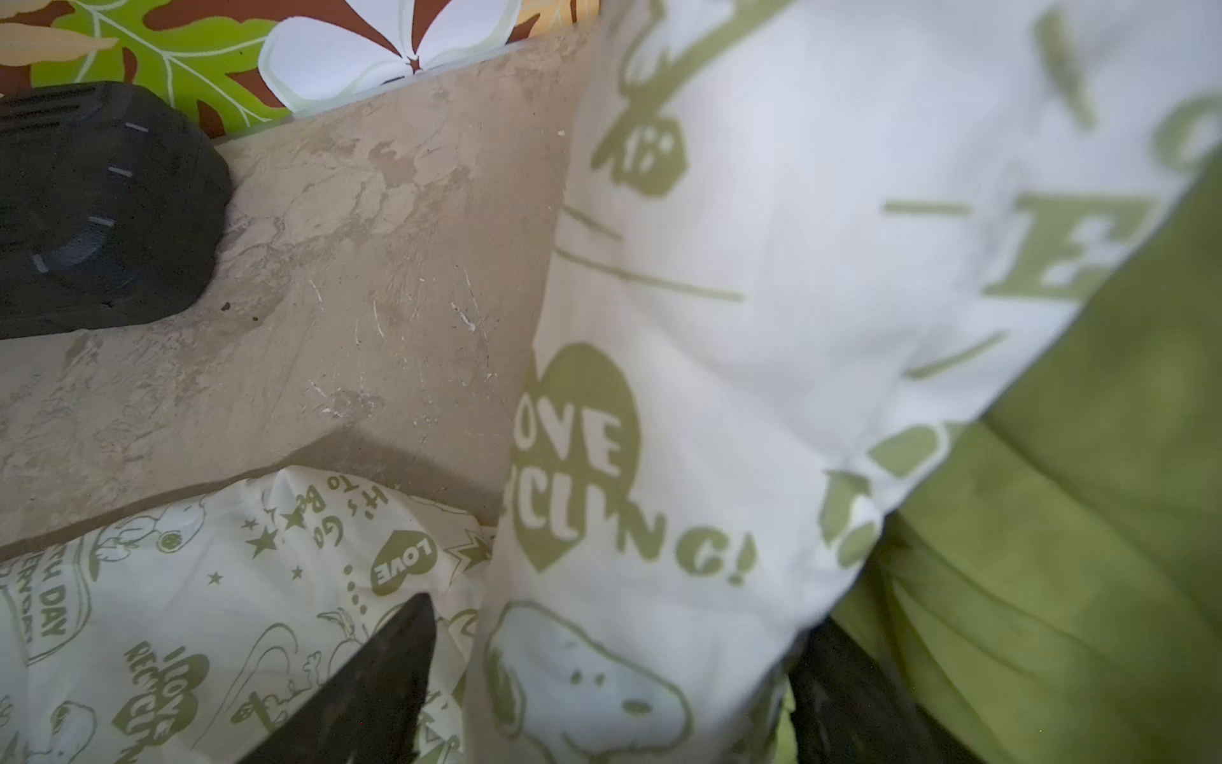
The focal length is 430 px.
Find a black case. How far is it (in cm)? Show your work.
Pixel: (99, 198)
Opposite edges: (117, 82), (117, 326)
Size in the image = 326 - 82 = 244 px
Physical size: about 14.3 cm
Depth = focal length * physical size / size in the image = 430 * 14.3 / 244 = 25.2 cm
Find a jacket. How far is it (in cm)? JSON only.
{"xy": [761, 316], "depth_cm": 5.3}
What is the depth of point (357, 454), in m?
0.25
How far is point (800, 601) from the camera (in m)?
0.06
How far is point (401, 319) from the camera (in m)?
0.27
